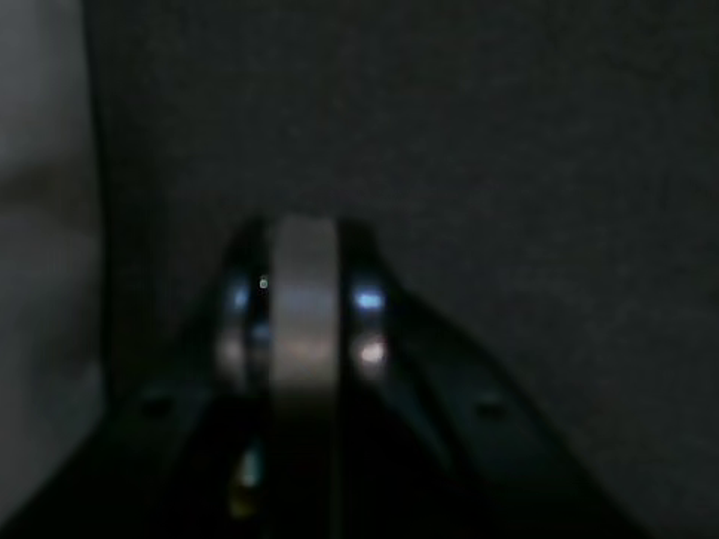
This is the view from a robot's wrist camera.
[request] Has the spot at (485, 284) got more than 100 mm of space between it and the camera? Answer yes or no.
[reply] Yes.
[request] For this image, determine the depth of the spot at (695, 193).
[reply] 19.3 cm.
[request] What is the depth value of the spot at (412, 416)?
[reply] 8.2 cm.
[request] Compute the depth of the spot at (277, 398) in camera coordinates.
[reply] 9.0 cm.
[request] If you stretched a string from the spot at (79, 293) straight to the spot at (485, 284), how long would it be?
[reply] 9.1 cm.
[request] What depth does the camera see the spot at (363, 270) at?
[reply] 9.8 cm.
